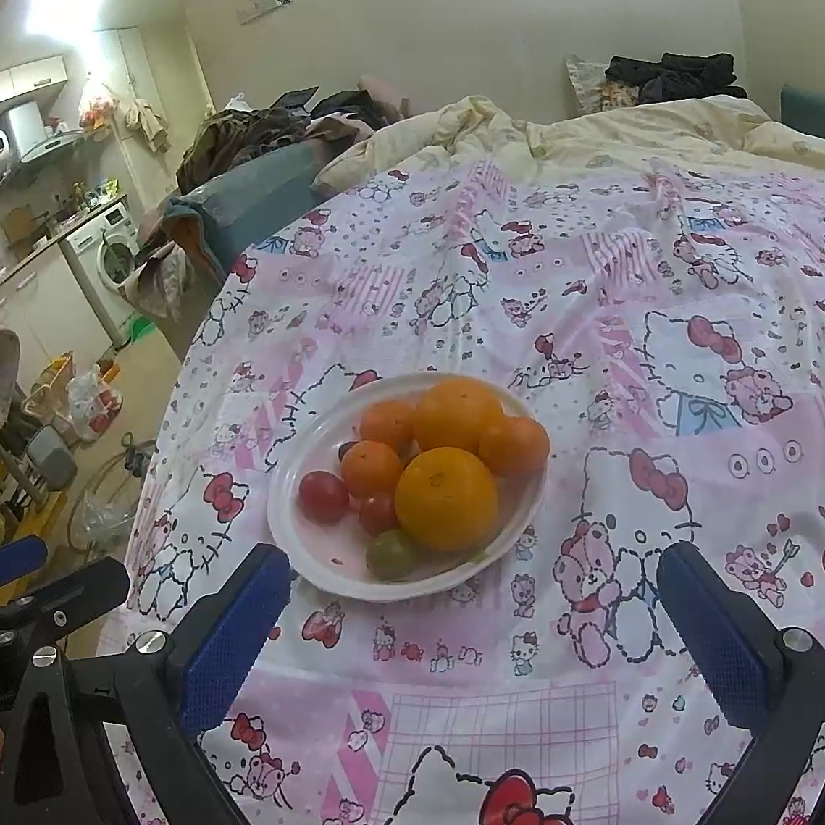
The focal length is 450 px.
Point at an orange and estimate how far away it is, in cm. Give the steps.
Position in the image: (445, 495)
Edges: (446, 447), (446, 551)
Apparent size = 551 - 447 = 104 px
True size ≈ 6.1 cm
Distance = focal length · true size / apparent size = 450 · 6.1 / 104 = 26.4 cm
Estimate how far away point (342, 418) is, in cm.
35.6
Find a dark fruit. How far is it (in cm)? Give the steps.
Position in the image: (324, 499)
Edges: (323, 471), (323, 524)
Apparent size = 524 - 471 = 53 px
True size ≈ 3.7 cm
Distance = focal length · true size / apparent size = 450 · 3.7 / 53 = 31.4 cm
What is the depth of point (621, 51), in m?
1.127
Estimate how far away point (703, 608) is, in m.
0.077
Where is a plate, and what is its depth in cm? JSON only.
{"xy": [324, 554], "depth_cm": 27.3}
